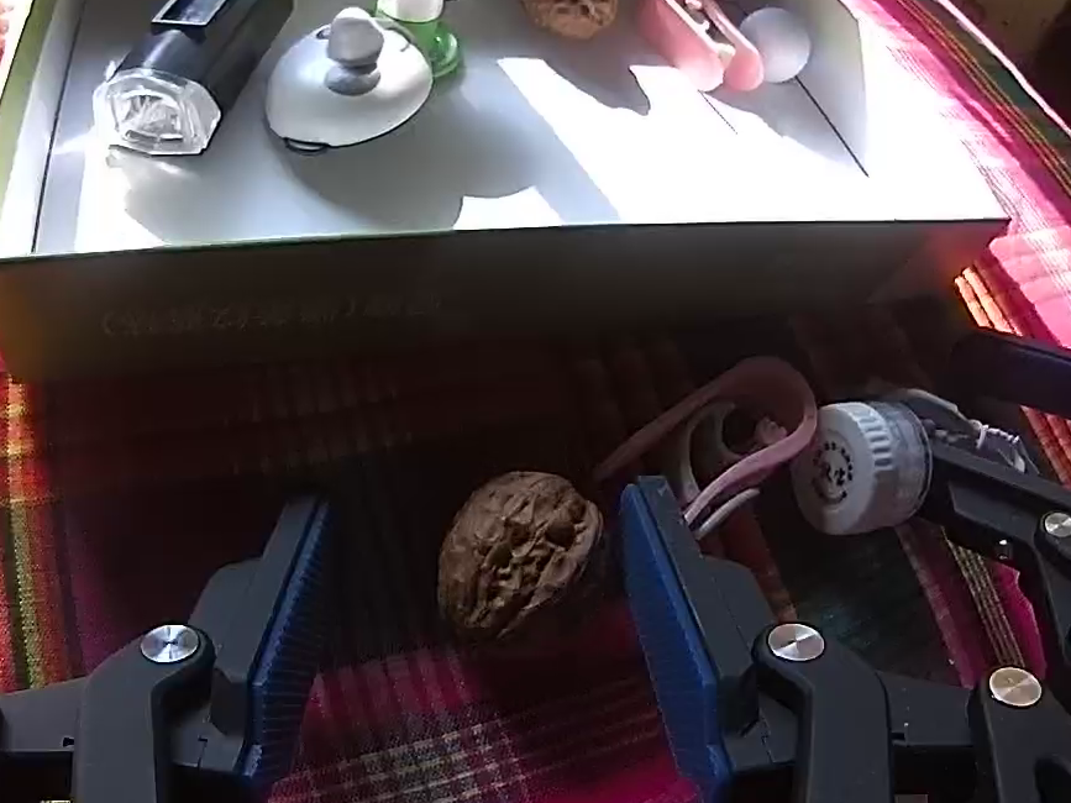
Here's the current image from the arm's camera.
Q1. Sorting items by how far they are from the camera, farthest first, does the white ball at x=777, y=33 come after the white round lid at x=866, y=468?
A. no B. yes
A1. A. no

Q2. To nest the walnut at x=524, y=546 onto the pink clip at x=688, y=29, which horizontal direction must the walnut at x=524, y=546 move as the camera sees it: left or right?
A. right B. left
A2. A. right

Q3. Suppose a detector swapped the horizontal pixel positions of the walnut at x=524, y=546 and the white round lid at x=866, y=468, with x growing rightward. Would the x-value it gives the white round lid at x=866, y=468 be too large or too small?
A. too large B. too small
A3. B. too small

Q4. If you crop this photo a little at a time from the bottom edge, which of the walnut at x=524, y=546 or the pink clip at x=688, y=29 gets cut off first?
A. the walnut B. the pink clip
A4. A. the walnut

Q5. If a gradient fades the image to black at its bottom edge, which of the walnut at x=524, y=546 or the pink clip at x=688, y=29 would be dimmed more?
A. the pink clip B. the walnut
A5. B. the walnut

